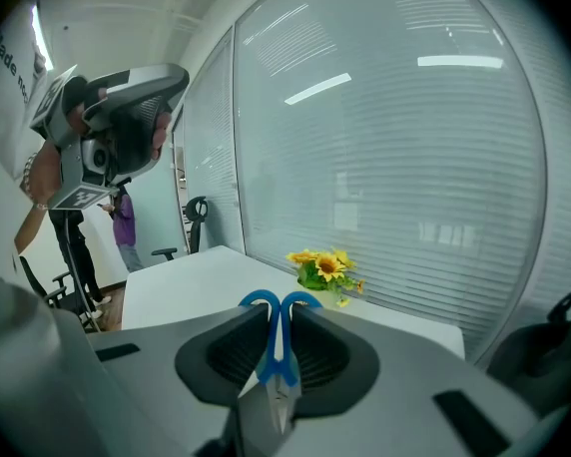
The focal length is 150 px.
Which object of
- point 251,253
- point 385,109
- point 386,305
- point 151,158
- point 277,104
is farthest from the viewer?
point 251,253

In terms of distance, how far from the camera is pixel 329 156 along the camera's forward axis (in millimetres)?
407

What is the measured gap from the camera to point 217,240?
40.41 inches

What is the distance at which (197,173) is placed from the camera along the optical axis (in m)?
1.072

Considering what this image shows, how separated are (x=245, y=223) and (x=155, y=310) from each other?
1.751 feet

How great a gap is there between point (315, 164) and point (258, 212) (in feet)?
1.089

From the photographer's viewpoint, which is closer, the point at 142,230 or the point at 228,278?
the point at 228,278

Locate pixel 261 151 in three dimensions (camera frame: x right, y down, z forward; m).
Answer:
(-0.097, -0.315, 0.576)

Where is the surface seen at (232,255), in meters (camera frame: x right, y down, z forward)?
(-0.282, 0.145, 0.765)

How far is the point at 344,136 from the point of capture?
1.197 feet

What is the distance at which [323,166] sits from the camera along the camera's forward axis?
42.7cm

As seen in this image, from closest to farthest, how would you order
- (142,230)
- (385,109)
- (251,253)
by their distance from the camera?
(385,109) < (251,253) < (142,230)

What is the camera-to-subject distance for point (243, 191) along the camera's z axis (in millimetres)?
705

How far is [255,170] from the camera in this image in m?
0.621

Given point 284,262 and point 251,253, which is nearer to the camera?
point 284,262

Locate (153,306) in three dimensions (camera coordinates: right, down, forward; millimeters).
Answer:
(-432, 256, 361)

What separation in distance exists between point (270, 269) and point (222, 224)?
19.43 inches

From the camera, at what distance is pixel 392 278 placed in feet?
1.178

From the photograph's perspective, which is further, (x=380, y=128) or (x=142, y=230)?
(x=142, y=230)

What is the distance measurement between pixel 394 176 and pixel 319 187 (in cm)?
21.0

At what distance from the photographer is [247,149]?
62.7 centimetres

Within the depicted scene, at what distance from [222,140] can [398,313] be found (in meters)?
1.054

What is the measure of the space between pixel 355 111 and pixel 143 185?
8.062 ft
